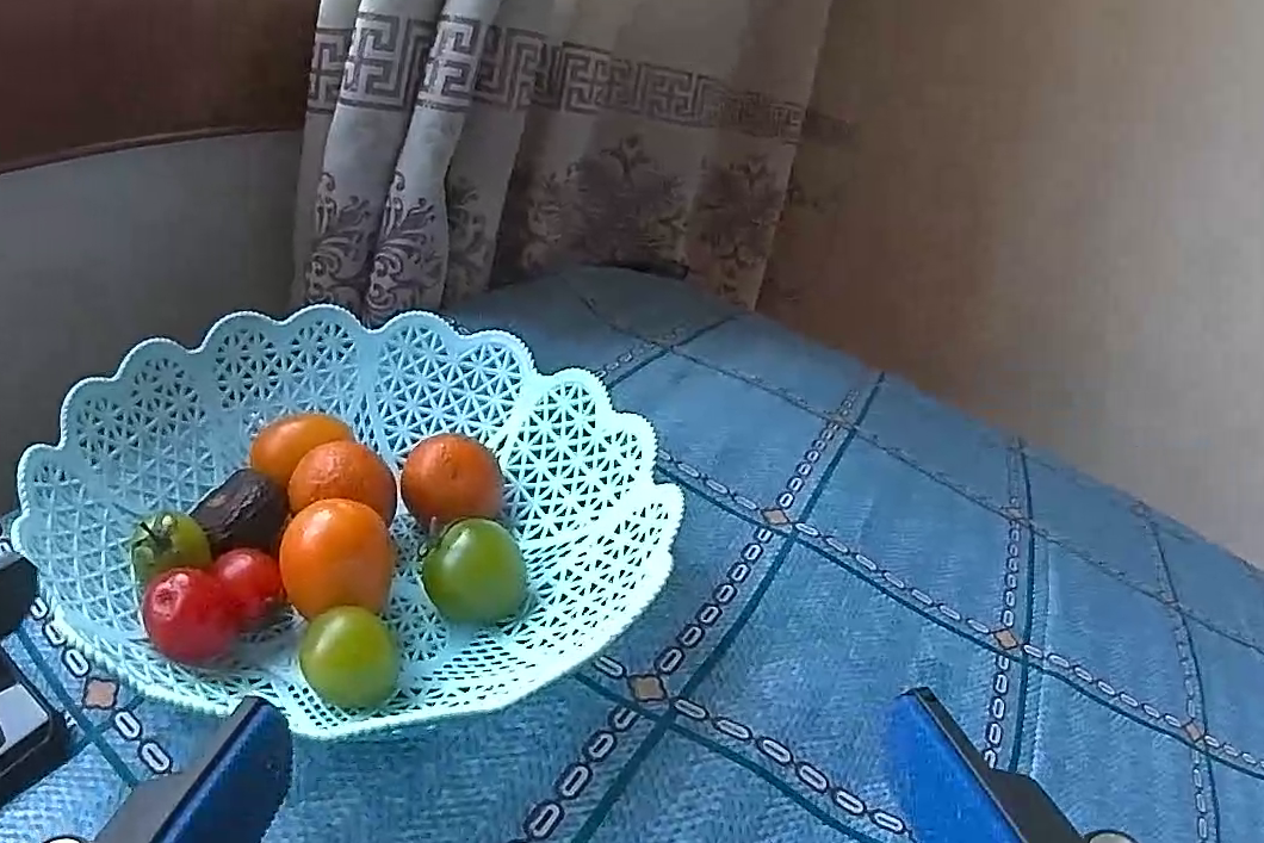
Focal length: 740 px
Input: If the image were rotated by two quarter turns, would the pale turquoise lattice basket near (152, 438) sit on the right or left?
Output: right
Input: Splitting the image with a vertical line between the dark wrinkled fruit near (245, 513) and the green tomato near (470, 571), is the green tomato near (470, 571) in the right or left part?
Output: right
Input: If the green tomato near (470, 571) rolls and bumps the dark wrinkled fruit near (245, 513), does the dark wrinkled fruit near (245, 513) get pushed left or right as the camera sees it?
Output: left
